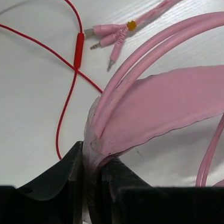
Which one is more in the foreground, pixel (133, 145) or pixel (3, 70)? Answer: pixel (133, 145)
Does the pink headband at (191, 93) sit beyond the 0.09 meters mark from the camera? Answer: yes
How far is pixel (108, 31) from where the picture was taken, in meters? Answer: roughly 0.29 meters
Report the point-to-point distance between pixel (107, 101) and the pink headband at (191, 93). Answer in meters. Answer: roughly 0.04 meters
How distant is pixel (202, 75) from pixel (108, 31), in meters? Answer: roughly 0.18 meters
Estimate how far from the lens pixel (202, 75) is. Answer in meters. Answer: roughly 0.13 meters
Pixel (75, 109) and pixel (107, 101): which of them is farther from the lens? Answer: pixel (75, 109)
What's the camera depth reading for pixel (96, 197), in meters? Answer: roughly 0.11 meters
